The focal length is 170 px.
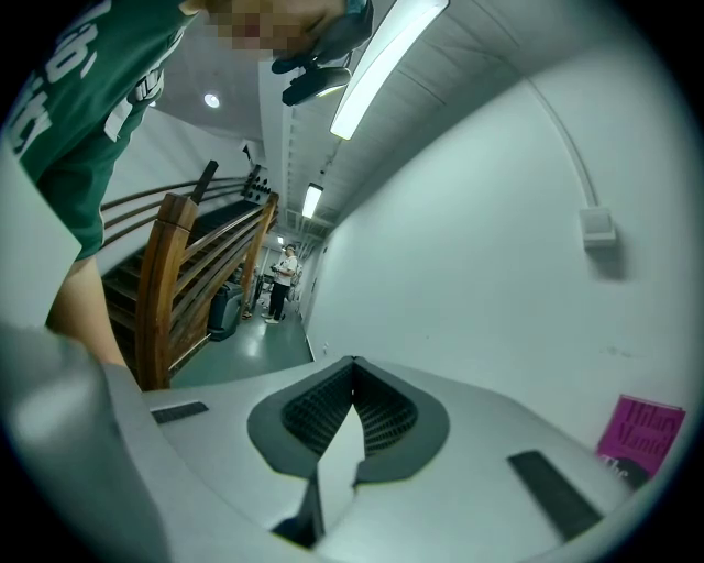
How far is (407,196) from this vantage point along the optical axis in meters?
1.02

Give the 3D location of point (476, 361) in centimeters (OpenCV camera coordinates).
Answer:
(35.4, 24.4, 39.0)

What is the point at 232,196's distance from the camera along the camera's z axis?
325.1 centimetres

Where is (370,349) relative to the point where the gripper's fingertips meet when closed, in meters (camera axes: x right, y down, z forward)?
(0.094, 0.370, 0.826)

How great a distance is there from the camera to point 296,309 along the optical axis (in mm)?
4499

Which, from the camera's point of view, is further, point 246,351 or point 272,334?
point 272,334

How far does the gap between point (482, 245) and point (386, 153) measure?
157.5 centimetres

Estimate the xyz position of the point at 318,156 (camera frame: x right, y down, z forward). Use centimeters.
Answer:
(-45.9, -150.5, 176.3)

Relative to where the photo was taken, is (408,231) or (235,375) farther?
(235,375)

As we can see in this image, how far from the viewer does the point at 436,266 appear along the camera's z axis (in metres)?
0.66

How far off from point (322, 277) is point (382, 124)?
2.34m

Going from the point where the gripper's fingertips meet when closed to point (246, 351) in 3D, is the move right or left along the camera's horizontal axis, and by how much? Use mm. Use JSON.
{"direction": "left", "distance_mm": 1355}

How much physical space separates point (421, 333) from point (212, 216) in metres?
4.04

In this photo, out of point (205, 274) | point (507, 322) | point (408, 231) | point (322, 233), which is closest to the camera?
point (507, 322)

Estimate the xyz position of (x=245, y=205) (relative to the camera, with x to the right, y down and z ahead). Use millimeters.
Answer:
(-2837, -1885, 3631)

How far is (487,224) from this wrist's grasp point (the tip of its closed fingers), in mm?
630

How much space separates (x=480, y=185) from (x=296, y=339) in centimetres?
300.5

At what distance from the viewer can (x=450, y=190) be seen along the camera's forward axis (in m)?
0.67

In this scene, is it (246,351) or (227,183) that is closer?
(246,351)

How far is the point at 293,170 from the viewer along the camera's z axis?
2.14 meters

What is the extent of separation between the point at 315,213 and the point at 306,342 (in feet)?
8.33

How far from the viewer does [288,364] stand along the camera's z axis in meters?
1.82

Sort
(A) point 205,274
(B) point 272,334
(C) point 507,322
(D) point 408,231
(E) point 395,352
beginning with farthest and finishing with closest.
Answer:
(B) point 272,334 > (A) point 205,274 > (D) point 408,231 > (E) point 395,352 > (C) point 507,322

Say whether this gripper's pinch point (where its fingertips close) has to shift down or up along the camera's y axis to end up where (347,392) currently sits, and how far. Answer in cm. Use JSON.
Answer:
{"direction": "down", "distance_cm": 2.1}

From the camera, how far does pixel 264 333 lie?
246.8 cm

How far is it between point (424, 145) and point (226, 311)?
256.9 cm

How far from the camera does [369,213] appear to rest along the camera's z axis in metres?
1.62
